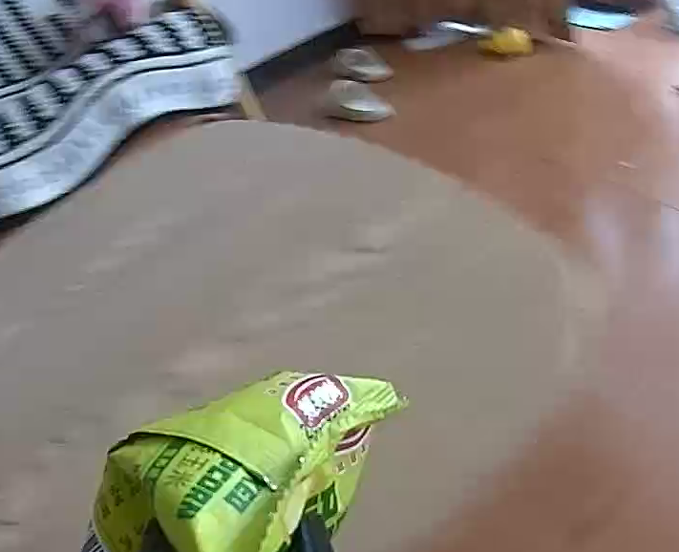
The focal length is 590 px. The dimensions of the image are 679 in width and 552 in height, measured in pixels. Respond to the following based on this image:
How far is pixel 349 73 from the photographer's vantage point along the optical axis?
1.947 m

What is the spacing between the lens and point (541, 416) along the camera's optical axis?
0.738 feet

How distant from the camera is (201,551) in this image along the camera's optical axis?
3.57 inches

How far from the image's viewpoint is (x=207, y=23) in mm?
1196

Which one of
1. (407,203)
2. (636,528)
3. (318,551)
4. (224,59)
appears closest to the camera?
(318,551)

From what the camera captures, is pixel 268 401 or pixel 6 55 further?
pixel 6 55

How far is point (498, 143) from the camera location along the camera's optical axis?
1345 millimetres

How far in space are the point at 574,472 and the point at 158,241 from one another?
56.2 centimetres

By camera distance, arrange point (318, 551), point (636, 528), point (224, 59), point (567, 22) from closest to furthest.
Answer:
point (318, 551) < point (636, 528) < point (224, 59) < point (567, 22)

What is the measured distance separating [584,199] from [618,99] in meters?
0.523

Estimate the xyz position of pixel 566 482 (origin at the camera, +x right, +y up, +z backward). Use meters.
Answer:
(0.291, -0.239, -0.660)

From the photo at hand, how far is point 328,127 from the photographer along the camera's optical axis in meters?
1.664

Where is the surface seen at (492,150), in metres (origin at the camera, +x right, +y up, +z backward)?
(0.360, 0.301, -1.327)

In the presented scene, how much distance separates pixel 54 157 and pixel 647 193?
1.167 m

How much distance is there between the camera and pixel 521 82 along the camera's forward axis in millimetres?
1604

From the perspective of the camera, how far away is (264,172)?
46.7cm

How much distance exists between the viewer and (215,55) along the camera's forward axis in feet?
3.916

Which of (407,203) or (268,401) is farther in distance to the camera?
(407,203)

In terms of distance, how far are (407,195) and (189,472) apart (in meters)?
0.294

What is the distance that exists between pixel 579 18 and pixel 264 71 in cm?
118.6

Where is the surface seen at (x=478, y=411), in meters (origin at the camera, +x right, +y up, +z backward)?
(0.059, -0.054, -0.235)

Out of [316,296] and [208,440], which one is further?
[316,296]

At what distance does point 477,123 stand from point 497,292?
127.2 centimetres
